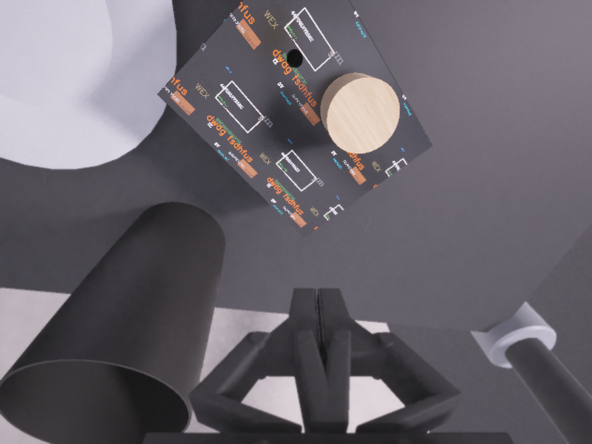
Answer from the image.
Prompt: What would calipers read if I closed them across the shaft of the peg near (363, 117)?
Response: Around 4 cm

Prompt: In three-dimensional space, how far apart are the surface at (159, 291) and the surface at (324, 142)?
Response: Around 14 cm

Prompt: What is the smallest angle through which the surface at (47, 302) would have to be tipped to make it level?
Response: Around 90°

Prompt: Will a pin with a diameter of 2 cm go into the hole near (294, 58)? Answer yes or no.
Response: No

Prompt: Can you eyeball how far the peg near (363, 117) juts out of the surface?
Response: Around 3 cm

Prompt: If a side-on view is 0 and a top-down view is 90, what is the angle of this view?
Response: Around 58°

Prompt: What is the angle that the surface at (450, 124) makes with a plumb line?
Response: Around 90°

